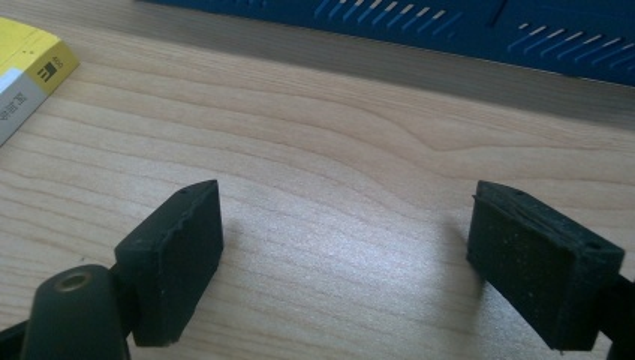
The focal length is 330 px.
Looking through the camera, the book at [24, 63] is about 122 millimetres away.
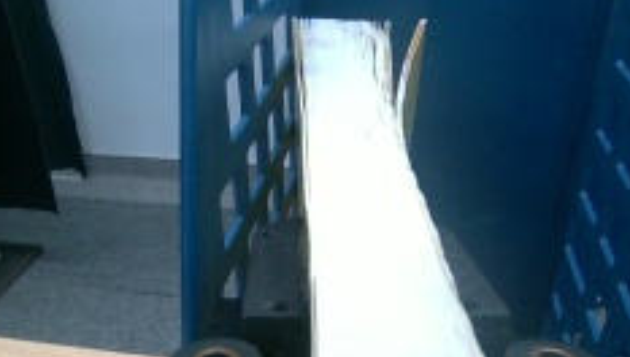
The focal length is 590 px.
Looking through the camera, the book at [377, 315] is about 75 millimetres away.
